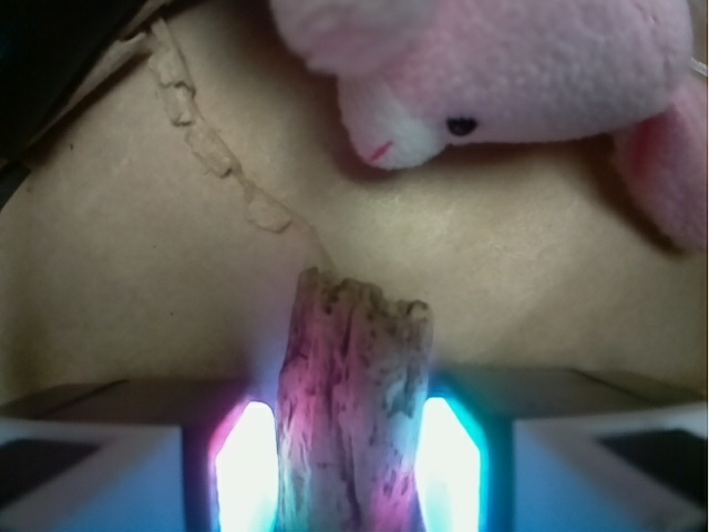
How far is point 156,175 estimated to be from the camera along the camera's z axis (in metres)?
0.051

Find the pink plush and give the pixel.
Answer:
(499, 65)

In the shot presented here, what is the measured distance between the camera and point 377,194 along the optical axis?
0.170 ft

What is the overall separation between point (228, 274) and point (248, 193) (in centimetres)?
1.2

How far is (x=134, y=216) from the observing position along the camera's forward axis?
51 mm

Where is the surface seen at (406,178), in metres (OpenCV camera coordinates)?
(0.010, -0.013, 0.052)

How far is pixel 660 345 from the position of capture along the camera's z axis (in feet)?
0.173

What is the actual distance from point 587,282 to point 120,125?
72mm

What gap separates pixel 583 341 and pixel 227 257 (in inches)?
2.11

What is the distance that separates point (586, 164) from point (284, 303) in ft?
0.162

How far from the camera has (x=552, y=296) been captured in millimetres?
52

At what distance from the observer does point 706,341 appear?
53 millimetres

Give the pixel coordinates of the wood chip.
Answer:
(353, 399)

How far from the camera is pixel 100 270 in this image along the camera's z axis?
51mm

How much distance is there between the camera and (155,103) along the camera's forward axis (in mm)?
51

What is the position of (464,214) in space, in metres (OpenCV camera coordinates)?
(0.018, -0.008, 0.052)
